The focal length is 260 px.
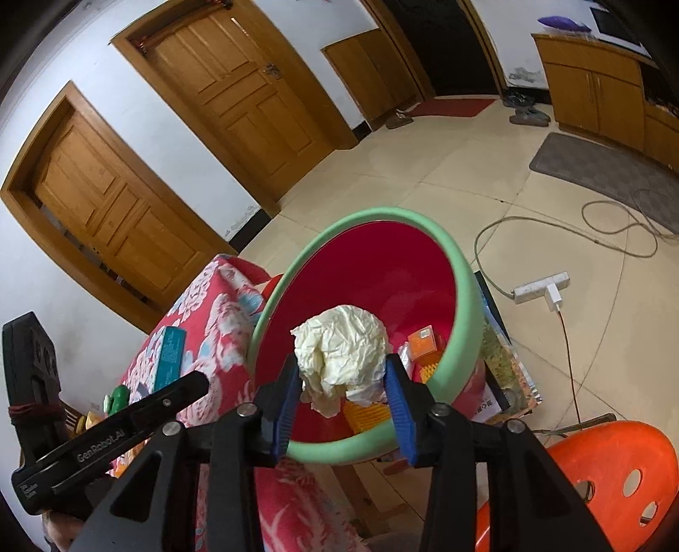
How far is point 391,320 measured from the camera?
40.1cm

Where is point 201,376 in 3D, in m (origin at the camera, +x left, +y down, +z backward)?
(0.094, 0.055, -0.154)

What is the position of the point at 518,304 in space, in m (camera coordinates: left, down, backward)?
(-0.498, 0.026, -0.604)

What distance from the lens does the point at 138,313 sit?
158.6 centimetres

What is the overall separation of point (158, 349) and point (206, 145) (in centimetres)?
157.3

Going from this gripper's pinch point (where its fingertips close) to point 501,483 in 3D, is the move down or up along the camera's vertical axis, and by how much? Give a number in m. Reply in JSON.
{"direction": "down", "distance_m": 0.017}

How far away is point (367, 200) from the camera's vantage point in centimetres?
132.5

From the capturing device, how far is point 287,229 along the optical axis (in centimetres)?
160.7

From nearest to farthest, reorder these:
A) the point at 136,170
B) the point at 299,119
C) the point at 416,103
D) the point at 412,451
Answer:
the point at 412,451 < the point at 136,170 < the point at 299,119 < the point at 416,103

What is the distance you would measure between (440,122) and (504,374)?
72.61 inches

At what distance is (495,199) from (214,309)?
103.9cm

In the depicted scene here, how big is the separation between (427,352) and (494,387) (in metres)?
0.118

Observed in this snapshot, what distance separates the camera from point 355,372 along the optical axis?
0.113m

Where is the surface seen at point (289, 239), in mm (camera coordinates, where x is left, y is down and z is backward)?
(306, -338, -1528)

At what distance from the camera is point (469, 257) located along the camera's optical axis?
790 mm

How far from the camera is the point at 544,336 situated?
51.7cm

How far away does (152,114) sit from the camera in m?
1.026

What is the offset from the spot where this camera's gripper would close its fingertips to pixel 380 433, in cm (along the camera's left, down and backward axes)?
(-2.3, 4.5, -0.8)

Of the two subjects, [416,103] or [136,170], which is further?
[416,103]

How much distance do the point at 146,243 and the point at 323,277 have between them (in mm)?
1998

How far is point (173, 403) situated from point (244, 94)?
2.179m

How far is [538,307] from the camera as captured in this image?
565mm

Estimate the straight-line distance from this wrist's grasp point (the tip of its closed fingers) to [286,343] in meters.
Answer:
0.207

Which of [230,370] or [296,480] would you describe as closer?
[296,480]

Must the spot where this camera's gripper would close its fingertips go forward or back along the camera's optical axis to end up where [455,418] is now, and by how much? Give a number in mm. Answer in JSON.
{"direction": "back", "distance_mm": 58}

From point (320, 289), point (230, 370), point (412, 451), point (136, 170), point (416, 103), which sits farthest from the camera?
point (416, 103)

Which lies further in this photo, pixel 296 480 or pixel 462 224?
pixel 462 224
